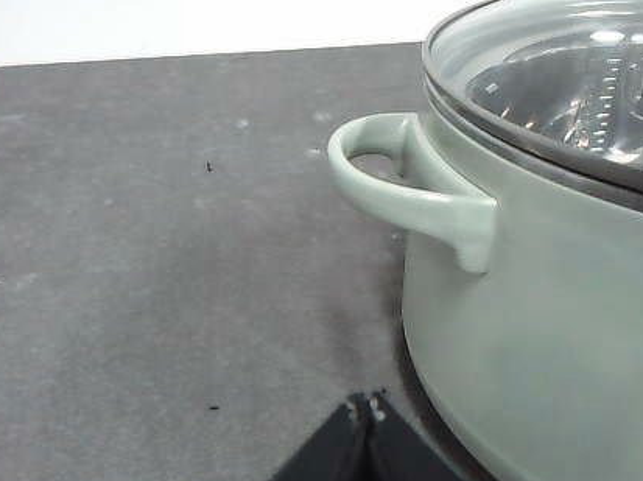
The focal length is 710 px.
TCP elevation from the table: 11.9 centimeters
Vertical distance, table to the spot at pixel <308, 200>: 0.0 centimeters
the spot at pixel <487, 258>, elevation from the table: 10.4 centimeters
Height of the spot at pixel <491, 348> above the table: 7.3 centimeters
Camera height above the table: 21.6 centimeters
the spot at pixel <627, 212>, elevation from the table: 13.3 centimeters
